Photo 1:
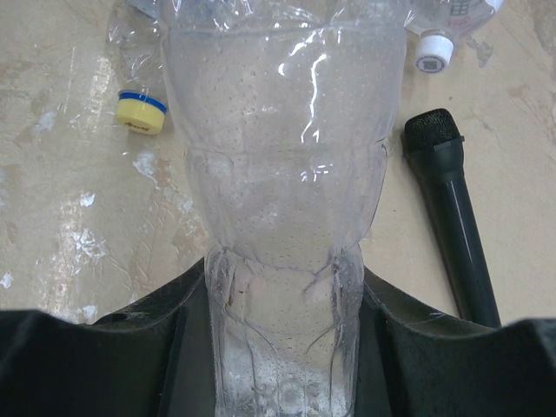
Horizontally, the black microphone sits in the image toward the right.
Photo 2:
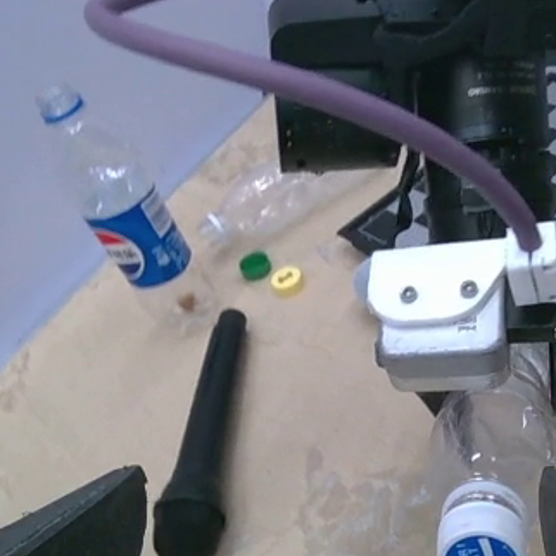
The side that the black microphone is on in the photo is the left.
